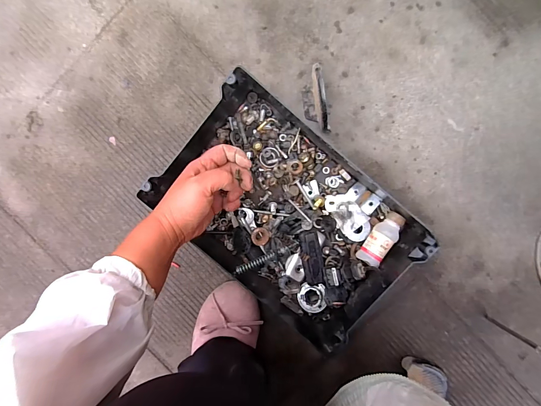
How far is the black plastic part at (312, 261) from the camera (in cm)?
44.3
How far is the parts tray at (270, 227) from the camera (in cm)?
43.6
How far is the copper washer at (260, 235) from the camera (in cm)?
44.2
